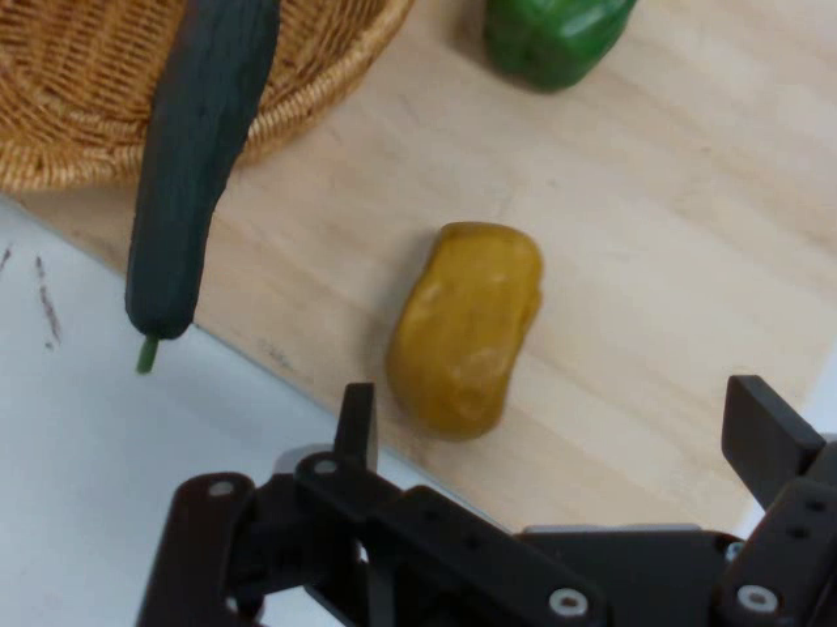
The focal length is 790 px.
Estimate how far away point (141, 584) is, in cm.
32.7
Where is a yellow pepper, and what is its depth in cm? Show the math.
Location: (466, 325)
Endpoints: (427, 429), (499, 225)
Span in the image = sqrt((499 - 427)^2 + (429 - 225)^2) = 216 px
Physical span ≈ 8.9 cm
Distance from the camera = focal length * physical span / span in the image = 790 * 8.9 / 216 = 32.6 cm
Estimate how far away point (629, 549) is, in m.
0.113
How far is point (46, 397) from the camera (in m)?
0.343
